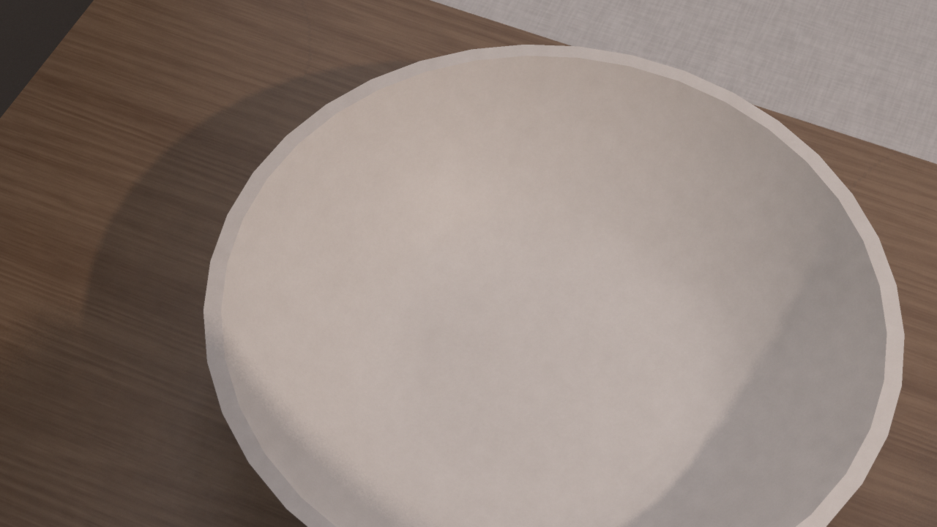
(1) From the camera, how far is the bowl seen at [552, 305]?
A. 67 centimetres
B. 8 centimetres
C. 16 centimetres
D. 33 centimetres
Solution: D
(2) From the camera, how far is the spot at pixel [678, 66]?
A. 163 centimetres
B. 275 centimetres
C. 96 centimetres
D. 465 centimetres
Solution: A
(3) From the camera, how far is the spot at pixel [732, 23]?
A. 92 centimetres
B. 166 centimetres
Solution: B
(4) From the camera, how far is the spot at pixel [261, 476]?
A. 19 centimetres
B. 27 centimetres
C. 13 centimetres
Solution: B
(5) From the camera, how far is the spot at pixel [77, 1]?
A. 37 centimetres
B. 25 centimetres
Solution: A
